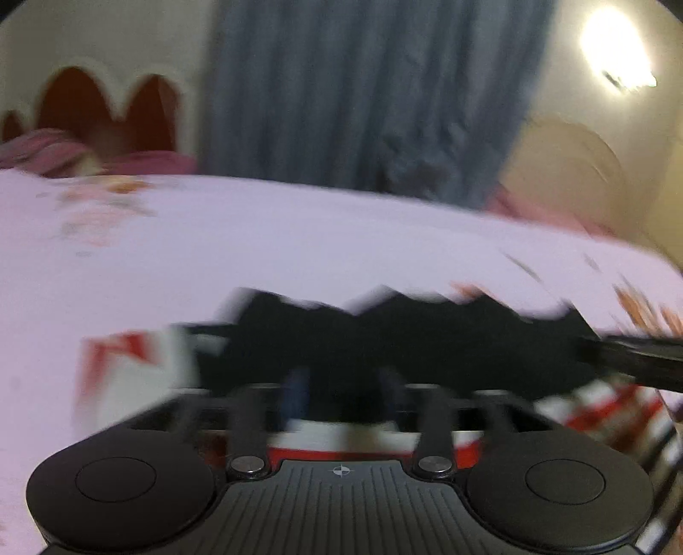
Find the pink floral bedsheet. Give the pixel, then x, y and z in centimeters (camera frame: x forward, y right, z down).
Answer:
[299, 239], at (30.5, -3.9, -5.3)

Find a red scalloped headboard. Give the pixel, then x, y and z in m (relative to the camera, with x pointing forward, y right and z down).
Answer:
(107, 111), at (0.983, -1.056, -0.831)

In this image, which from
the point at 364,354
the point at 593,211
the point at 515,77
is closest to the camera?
the point at 364,354

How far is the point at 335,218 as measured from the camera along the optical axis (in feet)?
1.158

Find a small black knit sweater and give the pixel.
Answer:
[427, 337]

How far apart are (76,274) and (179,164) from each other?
3.927 ft

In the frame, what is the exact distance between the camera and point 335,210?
14.52 inches

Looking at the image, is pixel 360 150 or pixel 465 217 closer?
pixel 465 217

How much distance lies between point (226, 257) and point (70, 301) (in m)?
0.143

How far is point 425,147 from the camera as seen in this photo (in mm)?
1255

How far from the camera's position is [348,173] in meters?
1.373

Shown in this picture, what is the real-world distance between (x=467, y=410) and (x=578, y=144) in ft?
6.915

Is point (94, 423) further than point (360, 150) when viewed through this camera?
No

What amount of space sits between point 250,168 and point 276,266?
1.201m

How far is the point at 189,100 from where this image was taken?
1067 mm

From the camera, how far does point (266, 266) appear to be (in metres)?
0.264

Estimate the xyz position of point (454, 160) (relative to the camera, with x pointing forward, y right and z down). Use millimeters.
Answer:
(1331, 530, -620)

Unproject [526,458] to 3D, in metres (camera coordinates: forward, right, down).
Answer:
(0.056, 0.042, 0.037)

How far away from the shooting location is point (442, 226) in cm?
39.3

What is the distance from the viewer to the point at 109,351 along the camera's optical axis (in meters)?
0.162
